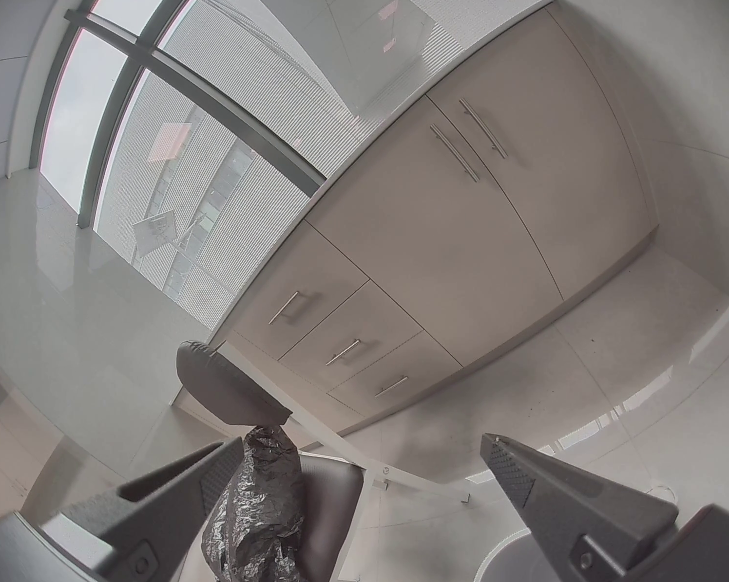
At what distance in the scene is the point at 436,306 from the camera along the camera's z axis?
67.6 centimetres

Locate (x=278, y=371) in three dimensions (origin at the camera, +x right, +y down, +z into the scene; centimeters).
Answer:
(-30.9, 28.5, 84.7)

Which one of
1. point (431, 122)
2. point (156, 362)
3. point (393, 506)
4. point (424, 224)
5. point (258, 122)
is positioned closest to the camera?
point (431, 122)

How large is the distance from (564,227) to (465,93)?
1.304 feet

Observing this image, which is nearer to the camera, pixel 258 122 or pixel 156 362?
pixel 258 122

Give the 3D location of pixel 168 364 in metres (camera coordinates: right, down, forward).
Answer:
(-1.105, 0.395, 1.148)

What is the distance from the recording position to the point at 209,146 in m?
0.91

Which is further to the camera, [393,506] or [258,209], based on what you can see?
[258,209]

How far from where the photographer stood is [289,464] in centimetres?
41.3

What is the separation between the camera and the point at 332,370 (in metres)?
0.82

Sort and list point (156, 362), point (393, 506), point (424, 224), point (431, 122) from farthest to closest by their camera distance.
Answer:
point (156, 362), point (393, 506), point (424, 224), point (431, 122)

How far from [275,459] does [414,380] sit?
54.6 cm

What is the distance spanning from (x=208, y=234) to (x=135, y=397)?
0.92m

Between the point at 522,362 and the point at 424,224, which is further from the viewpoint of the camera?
the point at 522,362

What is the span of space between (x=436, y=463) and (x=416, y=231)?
2.388 feet

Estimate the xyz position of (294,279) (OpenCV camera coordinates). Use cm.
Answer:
(-18.6, -3.2, 65.8)

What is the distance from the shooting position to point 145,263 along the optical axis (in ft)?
4.12

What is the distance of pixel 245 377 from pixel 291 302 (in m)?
0.37

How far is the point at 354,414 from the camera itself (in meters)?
0.95

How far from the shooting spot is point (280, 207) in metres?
1.04

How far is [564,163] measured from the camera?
0.46m

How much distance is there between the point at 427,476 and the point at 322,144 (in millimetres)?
1293

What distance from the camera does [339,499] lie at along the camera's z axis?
35.9 cm
